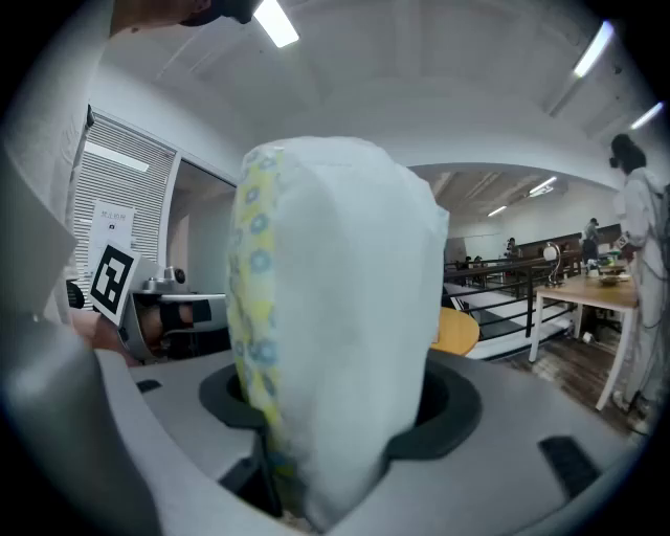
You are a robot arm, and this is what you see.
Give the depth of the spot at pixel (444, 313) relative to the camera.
Relative to the camera, the spot at pixel (444, 313) sits at a depth of 0.92 m.

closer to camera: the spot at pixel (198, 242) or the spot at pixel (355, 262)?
In this photo, of the spot at pixel (198, 242) and the spot at pixel (355, 262), the one closer to the camera is the spot at pixel (355, 262).

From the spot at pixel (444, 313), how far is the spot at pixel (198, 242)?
The distance from the spot at pixel (444, 313) to the spot at pixel (198, 242) is 2.64 m.

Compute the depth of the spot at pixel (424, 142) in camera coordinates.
From the lens, the spot at pixel (424, 142) is about 1.32 m away.

